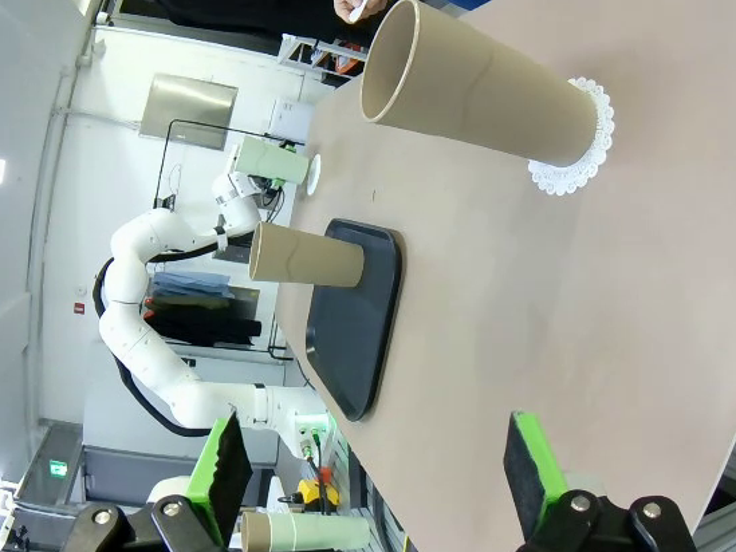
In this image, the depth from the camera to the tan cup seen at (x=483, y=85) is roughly two hundred seventy-four millimetres.
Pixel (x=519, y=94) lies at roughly two hundred eighty-five millimetres from the camera.
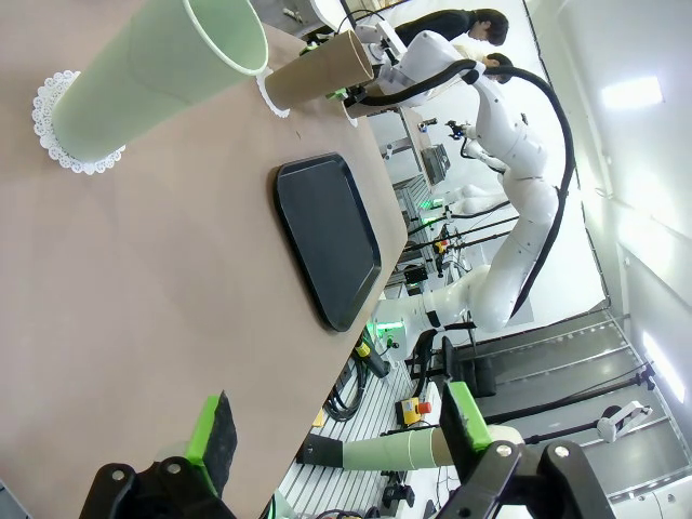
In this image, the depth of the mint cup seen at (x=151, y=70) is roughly one hundred eighty-four millimetres.
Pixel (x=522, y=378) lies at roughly three thousand four hundred five millimetres from the camera.
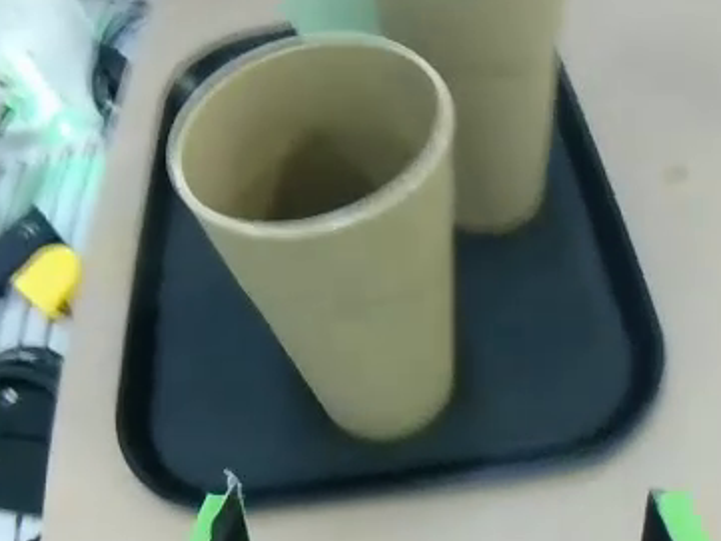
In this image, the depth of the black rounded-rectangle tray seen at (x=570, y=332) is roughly three hundred thirty-two millimetres.
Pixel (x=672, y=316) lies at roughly three hundred thirty-three millimetres from the camera.
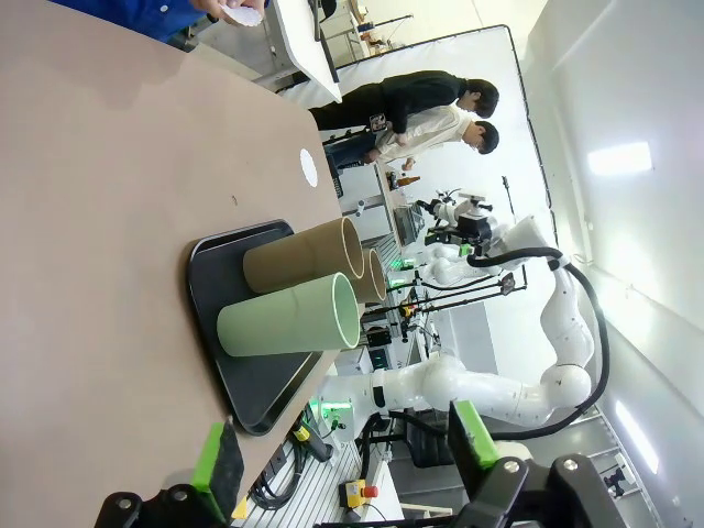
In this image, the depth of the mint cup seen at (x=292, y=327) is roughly four hundred thirteen millimetres.
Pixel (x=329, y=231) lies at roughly five hundred one millimetres from the camera.
